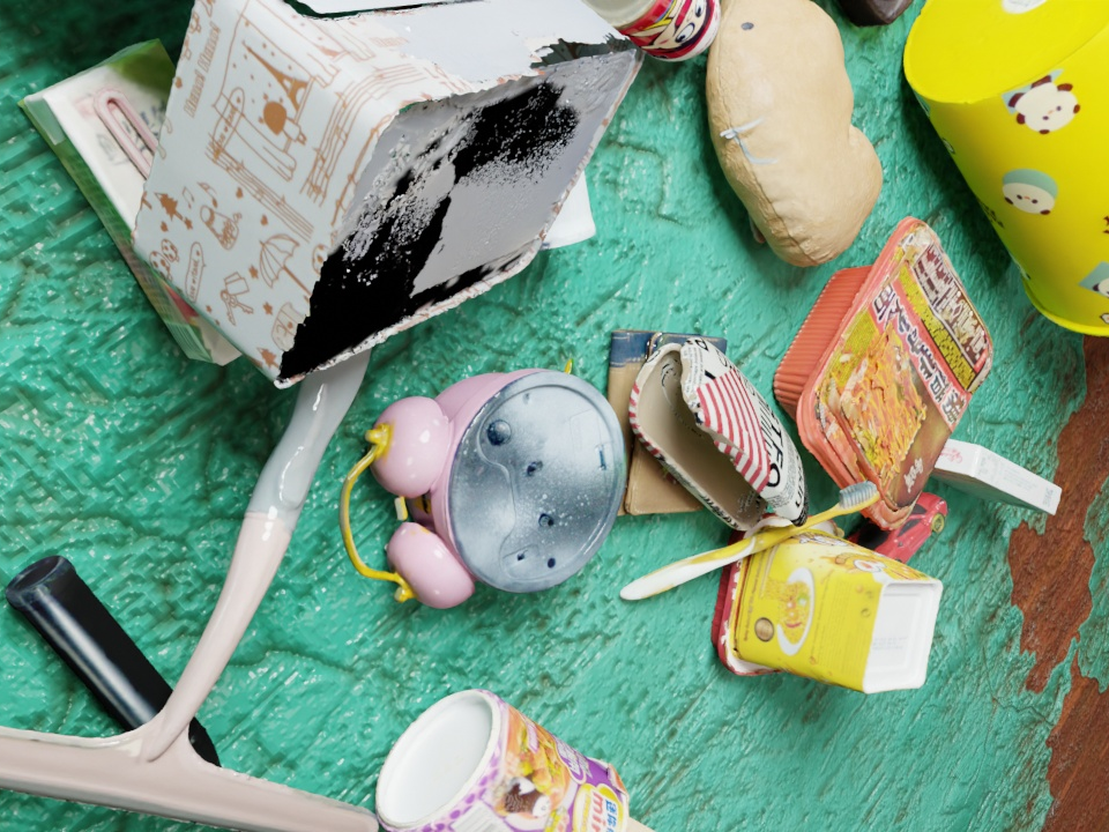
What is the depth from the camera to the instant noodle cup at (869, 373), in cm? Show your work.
Edges: (948, 257), (825, 470)
Actual span parallel to the image plane: about 17.8 cm
Span in the image = sqrt((948 - 825)^2 + (470 - 257)^2) = 246 px
Focal length: about 1060 px
Distance = focal length * actual span / span in the image = 1060 * 17.8 / 246 = 76.7 cm
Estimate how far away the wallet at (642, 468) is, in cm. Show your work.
Edges: (654, 331), (653, 513)
Actual span parallel to the image plane: about 11.3 cm
Span in the image = sqrt((654 - 653)^2 + (513 - 331)^2) = 182 px
Distance = focal length * actual span / span in the image = 1060 * 11.3 / 182 = 65.8 cm
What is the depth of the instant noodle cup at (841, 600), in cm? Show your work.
Edges: (714, 611), (938, 609)
Actual span parallel to the image plane: about 15.4 cm
Span in the image = sqrt((938 - 714)^2 + (611 - 609)^2) = 224 px
Distance = focal length * actual span / span in the image = 1060 * 15.4 / 224 = 72.9 cm
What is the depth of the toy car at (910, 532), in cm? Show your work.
Edges: (874, 551), (935, 494)
Actual span parallel to the image plane: about 6.7 cm
Span in the image = sqrt((935 - 874)^2 + (551 - 494)^2) = 83 px
Distance = focal length * actual span / span in the image = 1060 * 6.7 / 83 = 85.6 cm
